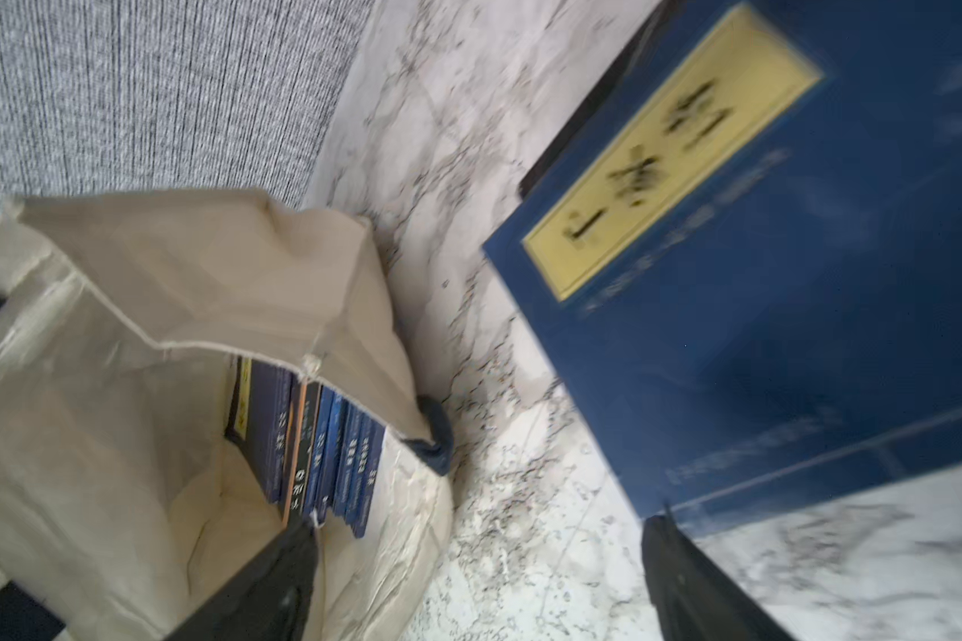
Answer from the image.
Prompt: So is the bagged books seen at (315, 455) left of the fingers, or right of them?
Response: left

Prompt: Given the gripper's current pointing direction, how far ahead of the fingertips is the bagged books seen at (315, 455)? In cm, please.
Response: 19

